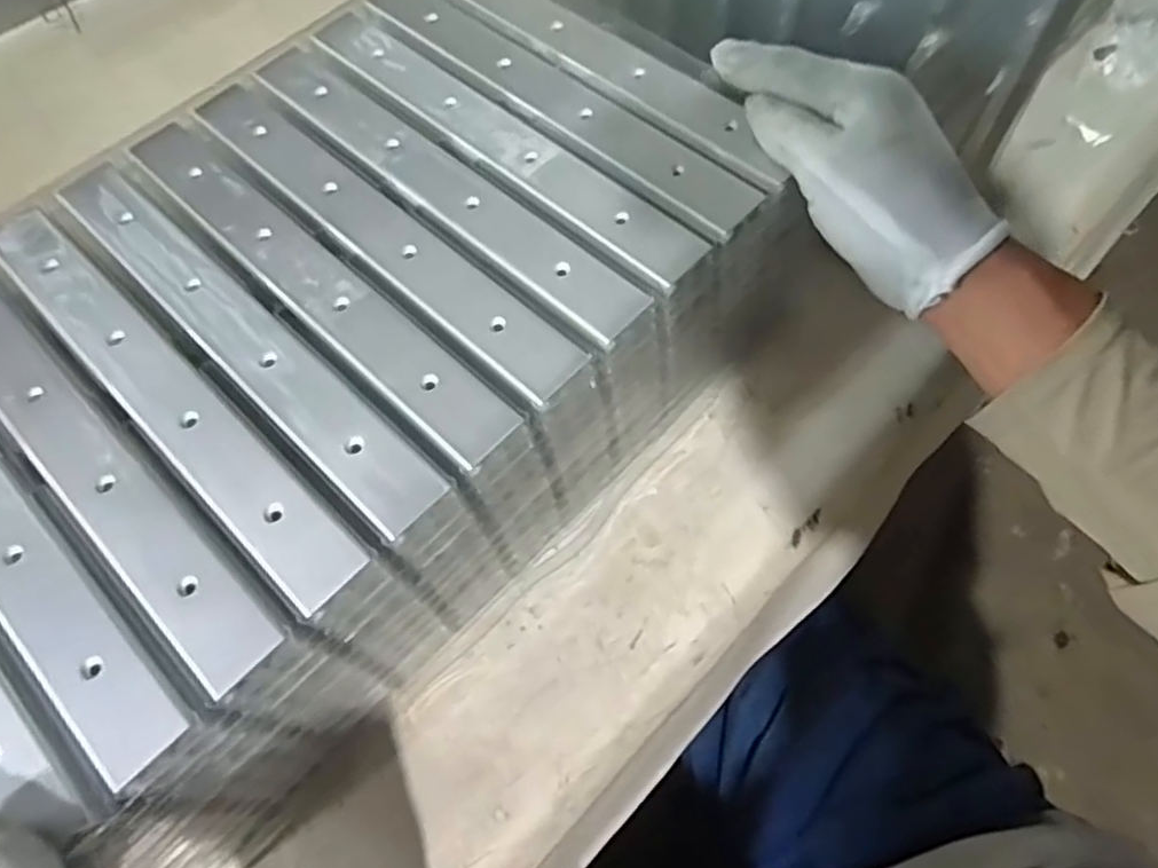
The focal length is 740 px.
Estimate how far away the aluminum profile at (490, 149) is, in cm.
36.6
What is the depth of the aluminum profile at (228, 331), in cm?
31.9
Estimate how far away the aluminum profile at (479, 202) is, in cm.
35.5
